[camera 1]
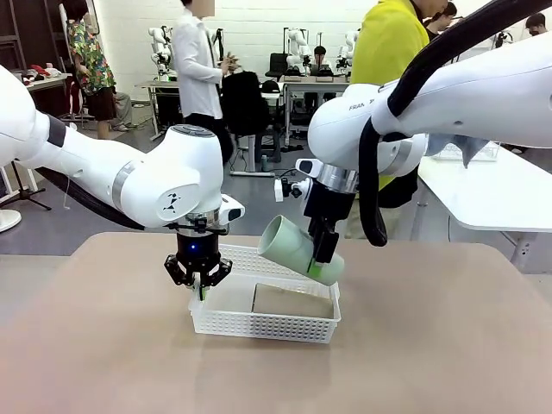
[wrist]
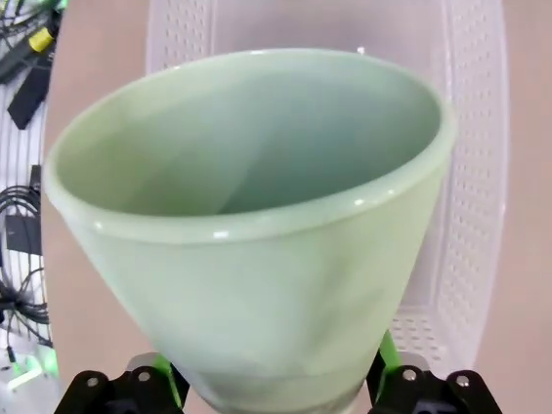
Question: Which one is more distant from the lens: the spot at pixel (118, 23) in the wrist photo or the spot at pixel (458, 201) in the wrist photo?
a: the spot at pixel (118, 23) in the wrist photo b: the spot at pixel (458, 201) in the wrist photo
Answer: a

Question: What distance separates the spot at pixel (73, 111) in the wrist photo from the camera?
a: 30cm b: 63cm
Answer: a

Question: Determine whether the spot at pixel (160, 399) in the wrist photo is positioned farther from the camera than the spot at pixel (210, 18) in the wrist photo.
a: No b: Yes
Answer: a

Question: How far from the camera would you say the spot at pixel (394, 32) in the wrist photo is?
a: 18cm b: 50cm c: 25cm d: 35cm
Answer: c

